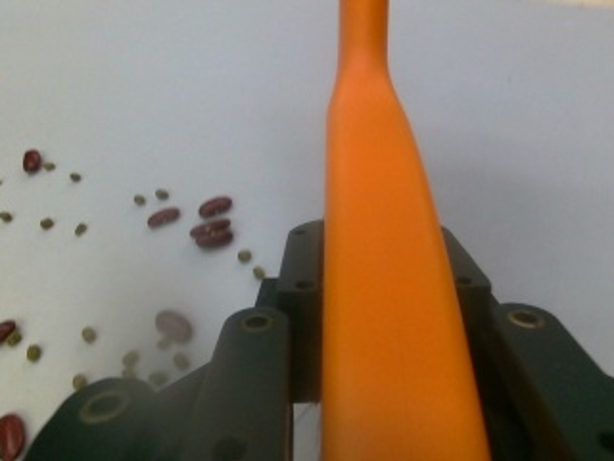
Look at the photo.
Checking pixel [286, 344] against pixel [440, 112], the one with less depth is pixel [286, 344].
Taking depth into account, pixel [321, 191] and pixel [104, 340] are 4.2 inches apart.
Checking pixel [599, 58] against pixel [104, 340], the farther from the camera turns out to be pixel [599, 58].
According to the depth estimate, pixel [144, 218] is 7.6 inches from the camera.
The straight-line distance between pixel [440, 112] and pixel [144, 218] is 6.0 inches.
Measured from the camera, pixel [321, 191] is 7.4 inches away.
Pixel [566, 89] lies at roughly 8.1 inches from the camera.
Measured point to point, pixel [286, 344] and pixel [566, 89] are 8.4 inches apart.
